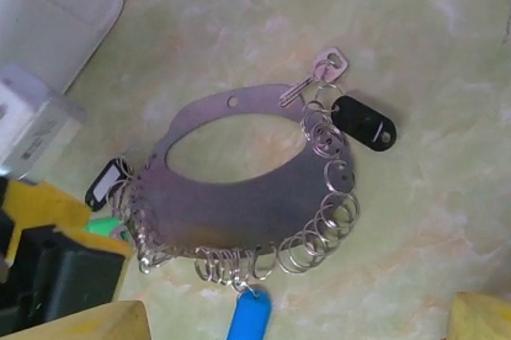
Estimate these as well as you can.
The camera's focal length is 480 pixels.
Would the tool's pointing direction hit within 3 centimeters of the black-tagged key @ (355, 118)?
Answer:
no
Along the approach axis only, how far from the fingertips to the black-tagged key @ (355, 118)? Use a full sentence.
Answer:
Along where the gripper points, the separation between its tips and the black-tagged key @ (355, 118) is 209 millimeters.
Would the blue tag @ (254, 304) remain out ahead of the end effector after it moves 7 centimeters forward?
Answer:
yes
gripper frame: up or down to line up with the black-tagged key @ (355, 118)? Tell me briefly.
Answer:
Move the gripper down.
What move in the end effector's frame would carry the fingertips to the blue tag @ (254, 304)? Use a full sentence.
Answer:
The gripper should go 23 millimeters left, 147 millimeters down and 154 millimeters forward.
